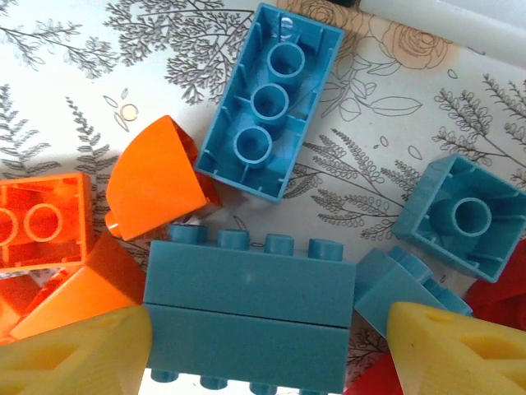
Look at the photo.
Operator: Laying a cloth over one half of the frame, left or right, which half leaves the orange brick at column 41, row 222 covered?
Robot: left
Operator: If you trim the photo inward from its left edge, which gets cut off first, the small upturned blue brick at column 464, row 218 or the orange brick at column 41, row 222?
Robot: the orange brick
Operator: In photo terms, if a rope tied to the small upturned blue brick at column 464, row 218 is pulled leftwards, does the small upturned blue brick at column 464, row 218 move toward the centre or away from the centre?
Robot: toward the centre
